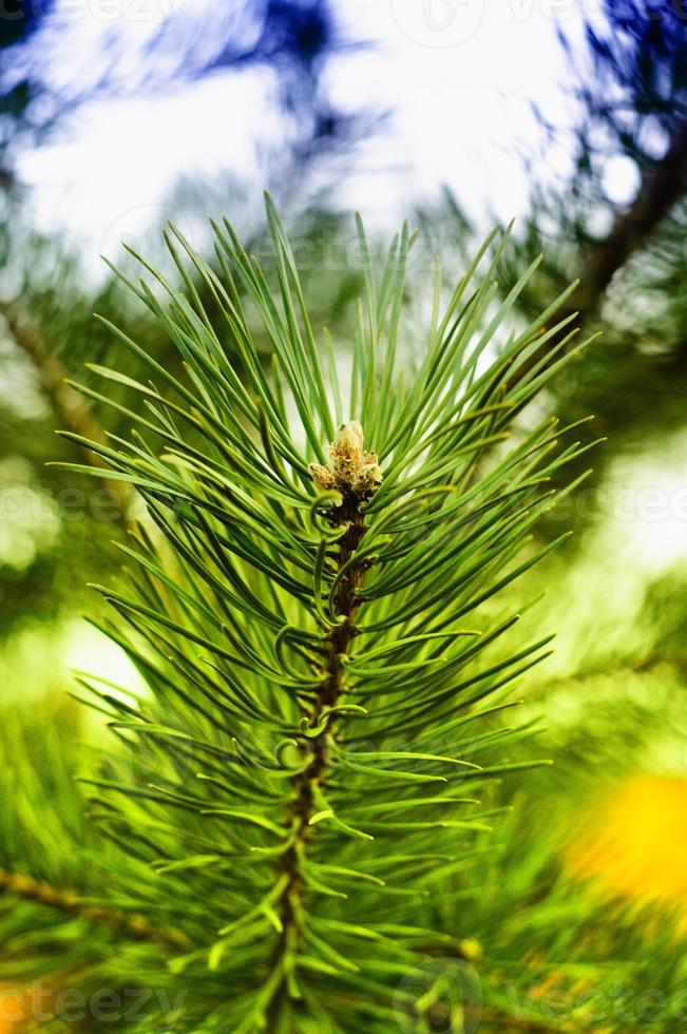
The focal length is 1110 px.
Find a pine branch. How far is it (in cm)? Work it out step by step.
Pixel: (325, 691)
Endpoints: (274, 999), (359, 429)
Size in pixels = √((359 − 274)² + (999 − 429)²) = 576 px
Physical size ≈ 10.0 cm
Distance = focal length × physical size ÷ size in pixels = 1110 × 10.0 ÷ 576 = 19.3 cm
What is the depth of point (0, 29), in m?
0.26
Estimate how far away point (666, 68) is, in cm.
24.1
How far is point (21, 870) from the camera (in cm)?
24.2
